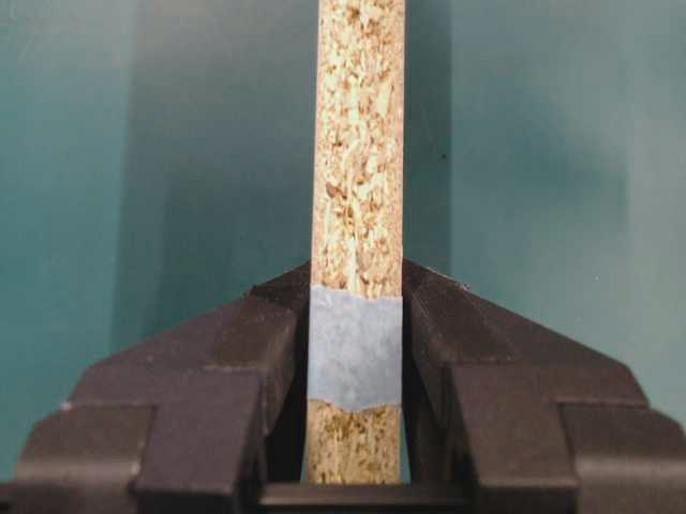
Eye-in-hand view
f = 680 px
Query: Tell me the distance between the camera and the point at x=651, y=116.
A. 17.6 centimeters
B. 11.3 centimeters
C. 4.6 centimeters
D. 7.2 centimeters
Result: A. 17.6 centimeters
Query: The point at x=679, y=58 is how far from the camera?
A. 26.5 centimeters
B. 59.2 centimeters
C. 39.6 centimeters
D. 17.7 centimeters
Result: D. 17.7 centimeters
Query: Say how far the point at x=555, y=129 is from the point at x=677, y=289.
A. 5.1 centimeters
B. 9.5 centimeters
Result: A. 5.1 centimeters
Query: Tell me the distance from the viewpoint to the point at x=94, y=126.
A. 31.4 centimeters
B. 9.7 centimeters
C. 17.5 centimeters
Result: C. 17.5 centimeters
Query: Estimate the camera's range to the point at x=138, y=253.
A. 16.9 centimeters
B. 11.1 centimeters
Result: A. 16.9 centimeters
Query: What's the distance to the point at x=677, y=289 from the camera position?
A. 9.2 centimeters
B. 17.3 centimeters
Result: B. 17.3 centimeters
